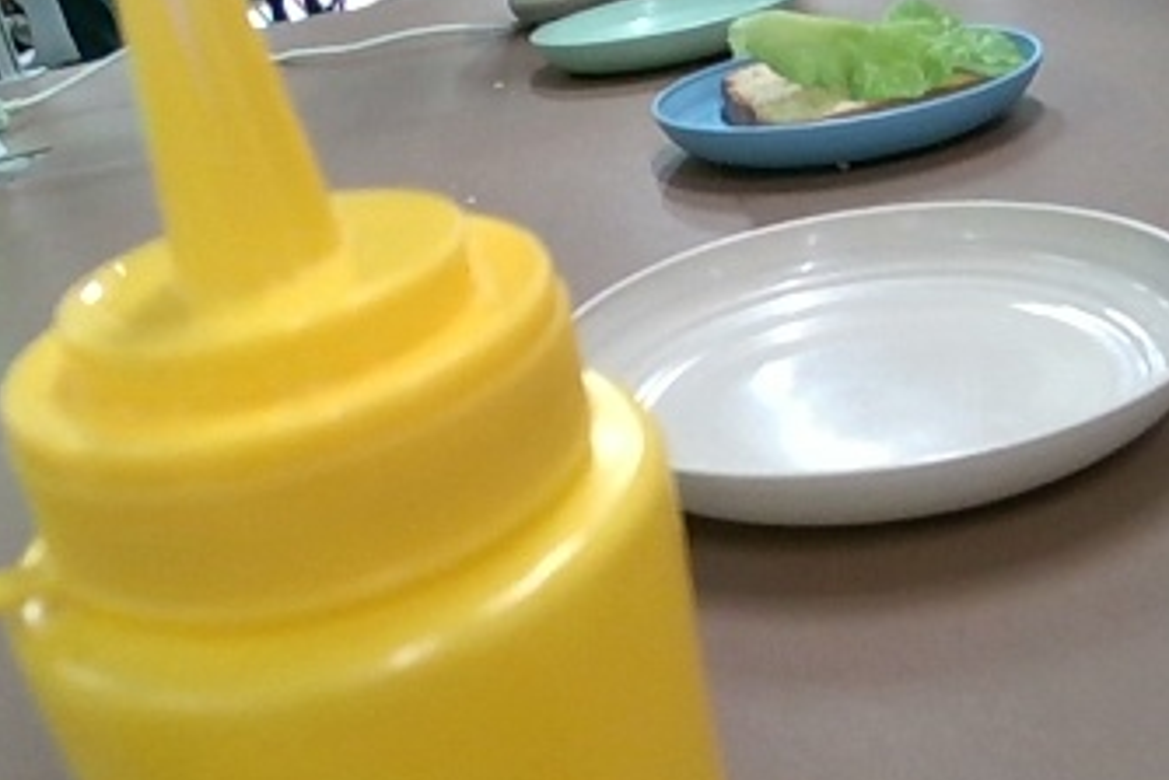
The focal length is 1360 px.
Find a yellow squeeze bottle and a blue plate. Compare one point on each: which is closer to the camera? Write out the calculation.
Yellow squeeze bottle: at (358, 634), depth ≈ 7.8 cm
Blue plate: at (785, 145), depth ≈ 61.9 cm
Depths: 7.8 < 61.9
Closer: yellow squeeze bottle
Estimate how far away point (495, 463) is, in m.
0.08
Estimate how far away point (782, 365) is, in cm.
42.2
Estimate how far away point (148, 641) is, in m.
0.08
